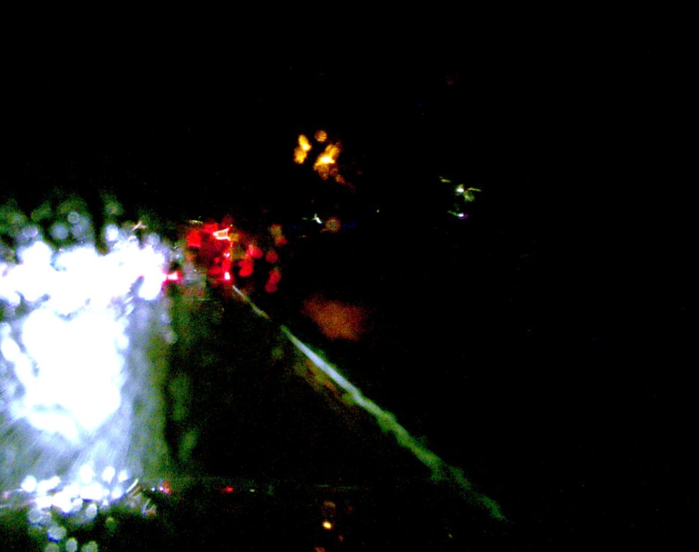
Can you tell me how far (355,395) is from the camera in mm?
6754

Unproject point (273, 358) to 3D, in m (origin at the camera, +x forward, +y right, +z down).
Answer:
(8.49, -1.07, 1.15)

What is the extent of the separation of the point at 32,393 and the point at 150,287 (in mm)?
7284

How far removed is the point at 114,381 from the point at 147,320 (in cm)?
611

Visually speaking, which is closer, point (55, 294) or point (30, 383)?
point (30, 383)

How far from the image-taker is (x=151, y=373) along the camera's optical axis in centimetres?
727

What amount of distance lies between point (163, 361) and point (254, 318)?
5576 millimetres

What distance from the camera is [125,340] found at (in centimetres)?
976

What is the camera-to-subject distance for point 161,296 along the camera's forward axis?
13241mm

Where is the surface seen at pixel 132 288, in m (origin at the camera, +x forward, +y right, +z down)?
(13.03, -4.85, 0.32)

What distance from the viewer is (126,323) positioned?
12.3 metres

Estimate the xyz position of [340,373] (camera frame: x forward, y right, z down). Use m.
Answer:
(7.19, -0.13, 1.10)

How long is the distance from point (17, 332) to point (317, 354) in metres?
6.05

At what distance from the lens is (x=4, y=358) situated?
8018mm

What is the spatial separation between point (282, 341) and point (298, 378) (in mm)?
2763

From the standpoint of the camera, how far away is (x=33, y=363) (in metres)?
7.61

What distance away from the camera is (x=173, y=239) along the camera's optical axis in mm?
13354

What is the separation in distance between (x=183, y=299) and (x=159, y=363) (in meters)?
5.78

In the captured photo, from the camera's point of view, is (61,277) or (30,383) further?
(61,277)

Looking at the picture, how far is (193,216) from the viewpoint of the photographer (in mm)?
13370
